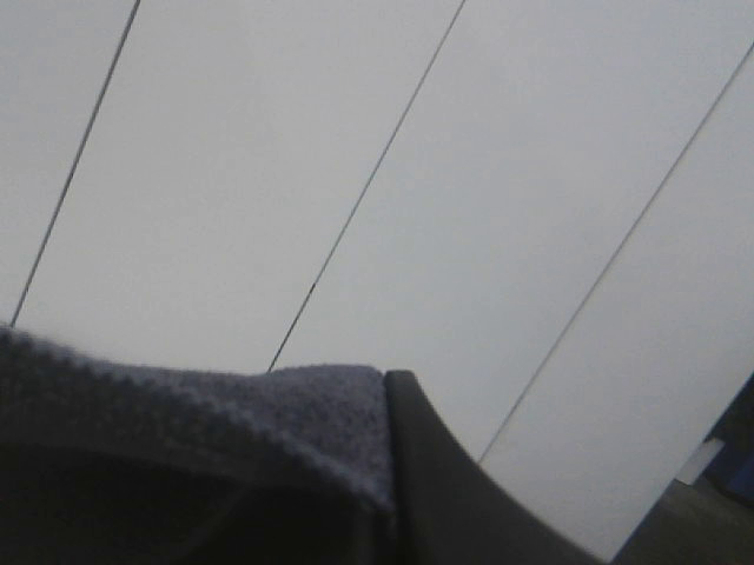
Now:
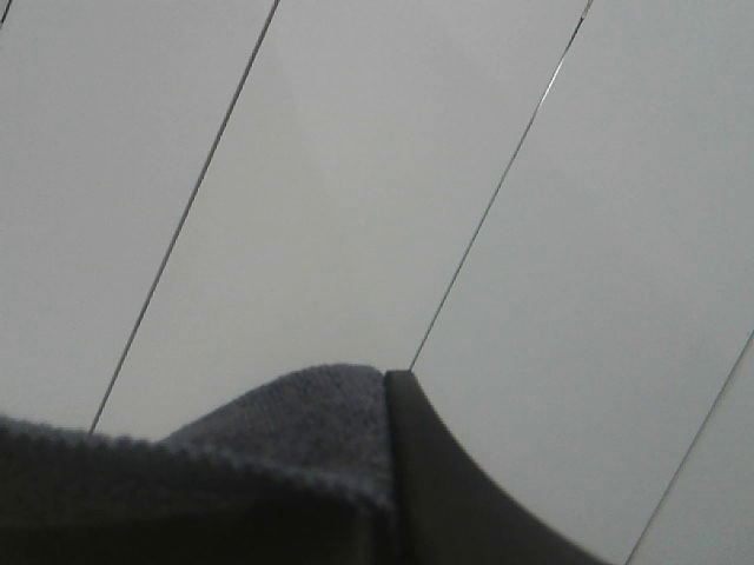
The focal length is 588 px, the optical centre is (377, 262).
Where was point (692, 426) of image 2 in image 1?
[574, 293]
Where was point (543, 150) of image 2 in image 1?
[470, 33]
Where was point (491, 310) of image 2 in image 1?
[411, 187]
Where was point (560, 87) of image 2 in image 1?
out of view
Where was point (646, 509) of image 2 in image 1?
[529, 360]
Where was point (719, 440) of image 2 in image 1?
[595, 306]
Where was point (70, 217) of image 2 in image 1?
out of view
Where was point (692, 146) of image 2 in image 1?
[606, 39]
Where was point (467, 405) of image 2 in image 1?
[384, 272]
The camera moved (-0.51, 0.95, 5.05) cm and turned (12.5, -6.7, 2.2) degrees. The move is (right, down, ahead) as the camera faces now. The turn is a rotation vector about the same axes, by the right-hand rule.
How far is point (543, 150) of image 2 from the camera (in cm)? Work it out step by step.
Match in image 1: (470, 33)
Lens distortion: small
Without the rotation = (470, 33) rotated by (-12.5, 6.7, -2.2) degrees = (528, 163)
Parallax in x = 528 - 543 = -15 px
Pixels from centre = 528 - 377 = 151 px
Depth = (focal length · move right - pixels from centre · move ahead) / parallax = (588 · (-0.51) - 151 · 5.05) / (-15) = (-299.88 - 762.55) / (-15) = -1062.43 / (-15) = 70.8 cm
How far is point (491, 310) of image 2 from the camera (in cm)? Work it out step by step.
Match in image 1: (411, 187)
Lens distortion: small
Without the rotation = (411, 187) rotated by (-12.5, 6.7, -2.2) degrees = (480, 313)
Parallax in x = 480 - 491 = -11 px
Pixels from centre = 480 - 377 = 103 px
Depth = (focal length · move right - pixels from centre · move ahead) / parallax = (588 · (-0.51) - 103 · 5.05) / (-11) = (-299.88 - 520.15) / (-11) = -820.03 / (-11) = 74.5 cm
